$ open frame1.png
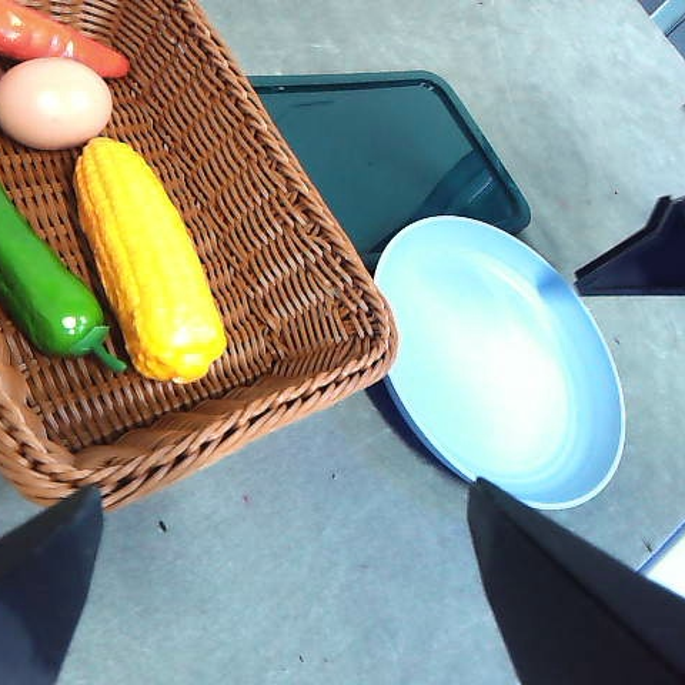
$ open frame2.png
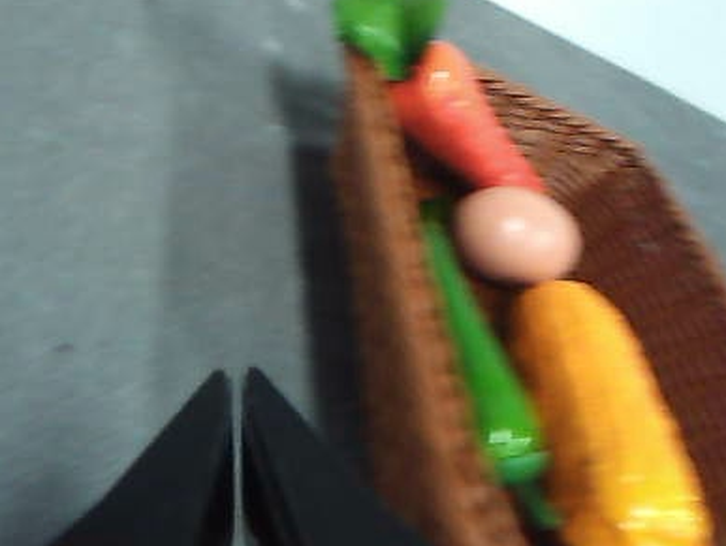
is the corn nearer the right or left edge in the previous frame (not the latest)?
left

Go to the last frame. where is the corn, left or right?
right

